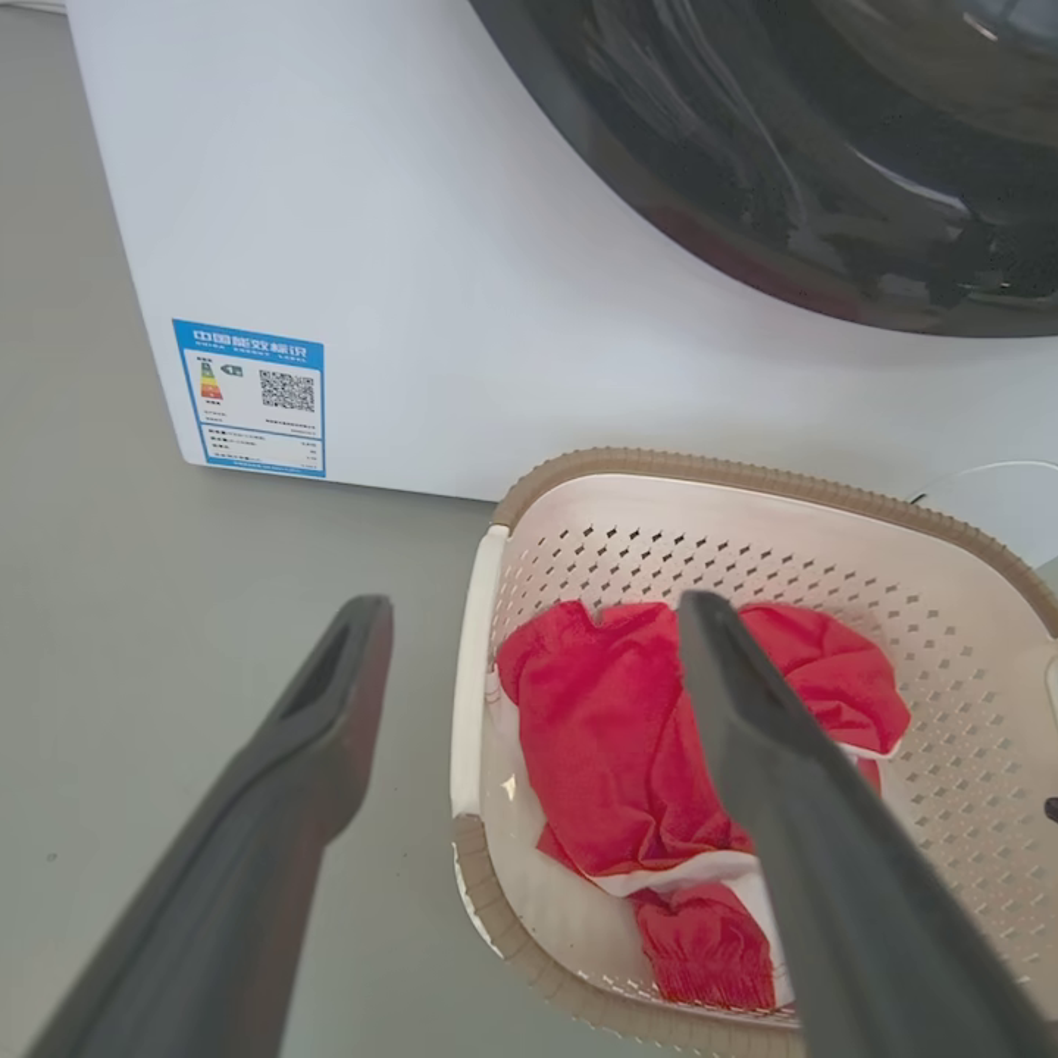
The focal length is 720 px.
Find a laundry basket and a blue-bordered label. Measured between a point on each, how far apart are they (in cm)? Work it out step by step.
Laundry basket: pixel (625, 526), depth ≈ 36.7 cm
Blue-bordered label: pixel (252, 372), depth ≈ 35.8 cm
Offset across the image ≈ 20.1 cm
Depth offset = 36.7 - 35.8 = 0.9 cm
Total distance = sqrt(offset across the image^2 + depth offset^2) = sqrt(20.1^2 + 0.9^2) = 20.1 cm
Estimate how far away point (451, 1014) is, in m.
0.337
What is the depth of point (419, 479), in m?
0.425
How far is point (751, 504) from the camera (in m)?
0.356
